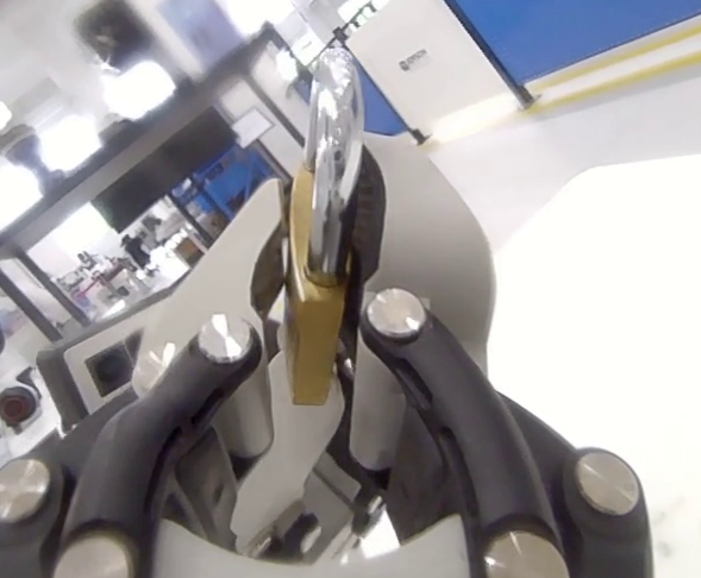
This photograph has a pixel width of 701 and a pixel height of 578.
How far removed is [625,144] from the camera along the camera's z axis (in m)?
2.129

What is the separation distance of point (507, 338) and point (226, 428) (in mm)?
489

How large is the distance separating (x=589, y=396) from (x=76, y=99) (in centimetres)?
526.7

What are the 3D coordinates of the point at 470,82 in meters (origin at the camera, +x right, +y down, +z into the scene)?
(0.776, -1.311, 3.521)

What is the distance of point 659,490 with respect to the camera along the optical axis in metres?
0.333

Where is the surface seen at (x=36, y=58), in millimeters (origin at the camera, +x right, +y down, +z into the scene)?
(-2711, -1956, 4575)

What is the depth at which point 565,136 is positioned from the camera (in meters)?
2.590

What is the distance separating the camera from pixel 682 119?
1.952 m

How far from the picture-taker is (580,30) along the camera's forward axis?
267.5 centimetres

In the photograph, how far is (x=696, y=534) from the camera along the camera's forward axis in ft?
0.989

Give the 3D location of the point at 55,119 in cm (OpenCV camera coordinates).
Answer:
(-272.1, -154.0, 500.5)

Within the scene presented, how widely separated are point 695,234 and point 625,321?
104mm

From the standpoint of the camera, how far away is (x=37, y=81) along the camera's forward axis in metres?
4.824

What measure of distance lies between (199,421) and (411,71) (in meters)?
4.062

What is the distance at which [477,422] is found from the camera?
7.9 centimetres

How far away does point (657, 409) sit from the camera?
37.7cm
